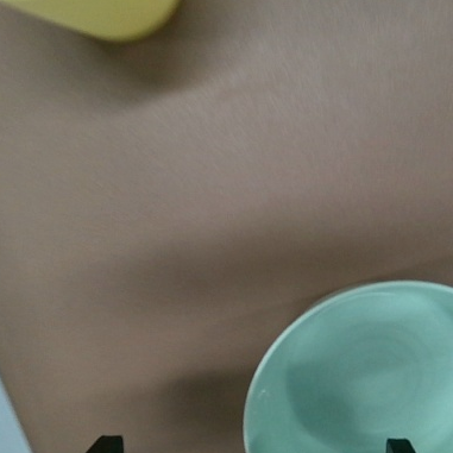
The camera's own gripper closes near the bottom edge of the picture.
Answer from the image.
Please give the horizontal and the vertical move that line up the jaws with the yellow cup.
1.7 in left / 5.7 in up
